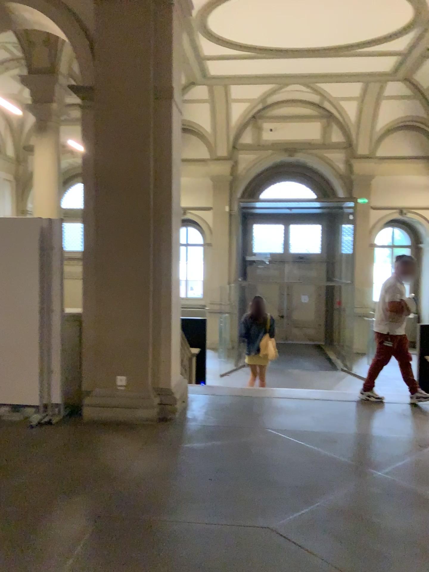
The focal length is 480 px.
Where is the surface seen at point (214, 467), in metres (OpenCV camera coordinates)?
(-0.01, 1.36, 3.54)

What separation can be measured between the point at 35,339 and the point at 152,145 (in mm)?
2173

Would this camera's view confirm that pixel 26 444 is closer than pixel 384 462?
No

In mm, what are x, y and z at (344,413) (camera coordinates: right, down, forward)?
(1285, 1289, 4762)

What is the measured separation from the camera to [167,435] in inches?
163

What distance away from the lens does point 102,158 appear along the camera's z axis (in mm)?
4535

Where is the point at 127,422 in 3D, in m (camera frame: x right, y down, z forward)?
(-0.82, 1.29, 4.46)

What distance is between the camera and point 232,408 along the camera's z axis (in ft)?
16.0

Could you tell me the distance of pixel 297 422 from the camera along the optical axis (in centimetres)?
450

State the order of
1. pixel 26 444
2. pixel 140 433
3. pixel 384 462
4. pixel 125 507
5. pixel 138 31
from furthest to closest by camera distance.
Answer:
pixel 138 31 > pixel 140 433 > pixel 26 444 > pixel 384 462 > pixel 125 507

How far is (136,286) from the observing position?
4582 millimetres

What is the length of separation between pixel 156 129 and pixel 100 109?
0.55m

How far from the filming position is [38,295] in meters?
4.56

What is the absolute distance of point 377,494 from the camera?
3.16 m

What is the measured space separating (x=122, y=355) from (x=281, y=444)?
171 centimetres

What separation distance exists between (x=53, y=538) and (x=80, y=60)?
4054 mm

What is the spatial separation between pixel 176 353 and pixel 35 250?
5.60 feet

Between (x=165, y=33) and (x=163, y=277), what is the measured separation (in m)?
2.35

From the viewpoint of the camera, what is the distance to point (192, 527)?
276 cm

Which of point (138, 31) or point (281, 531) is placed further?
point (138, 31)

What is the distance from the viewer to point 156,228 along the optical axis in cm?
461

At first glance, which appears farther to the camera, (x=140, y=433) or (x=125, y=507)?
(x=140, y=433)

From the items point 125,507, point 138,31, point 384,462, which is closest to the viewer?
point 125,507
